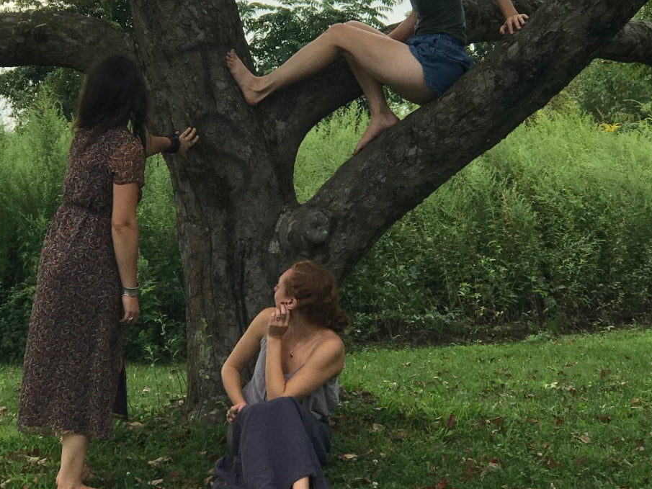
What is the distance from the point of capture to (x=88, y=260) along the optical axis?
4862 millimetres

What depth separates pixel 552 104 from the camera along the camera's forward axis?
39.2 meters

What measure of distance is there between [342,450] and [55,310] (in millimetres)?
2167

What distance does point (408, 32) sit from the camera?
6.23 m

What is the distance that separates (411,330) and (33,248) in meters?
5.10

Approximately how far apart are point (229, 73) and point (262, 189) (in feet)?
2.47

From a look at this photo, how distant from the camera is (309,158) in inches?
562

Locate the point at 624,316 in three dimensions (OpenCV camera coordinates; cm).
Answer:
(430, 103, 1430)

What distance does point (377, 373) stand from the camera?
396 inches

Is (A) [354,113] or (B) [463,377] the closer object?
(B) [463,377]

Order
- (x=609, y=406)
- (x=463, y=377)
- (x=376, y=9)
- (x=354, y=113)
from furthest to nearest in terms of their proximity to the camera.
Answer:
1. (x=376, y=9)
2. (x=354, y=113)
3. (x=463, y=377)
4. (x=609, y=406)

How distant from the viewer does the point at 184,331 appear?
12016 mm

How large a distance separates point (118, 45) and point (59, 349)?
243 cm

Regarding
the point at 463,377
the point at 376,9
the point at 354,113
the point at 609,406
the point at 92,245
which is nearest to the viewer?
the point at 92,245

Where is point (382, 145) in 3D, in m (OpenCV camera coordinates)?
(0.33, -0.58, 5.71)

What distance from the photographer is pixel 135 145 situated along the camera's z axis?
4.89 meters

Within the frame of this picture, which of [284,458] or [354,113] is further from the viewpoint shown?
[354,113]

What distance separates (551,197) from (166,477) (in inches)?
403

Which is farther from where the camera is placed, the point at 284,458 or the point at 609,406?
the point at 609,406

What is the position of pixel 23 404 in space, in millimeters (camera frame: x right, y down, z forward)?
(-1548, 820, 4899)

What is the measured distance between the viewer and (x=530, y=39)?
5308mm

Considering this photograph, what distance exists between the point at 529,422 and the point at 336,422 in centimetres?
162

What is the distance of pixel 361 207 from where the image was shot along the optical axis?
226 inches
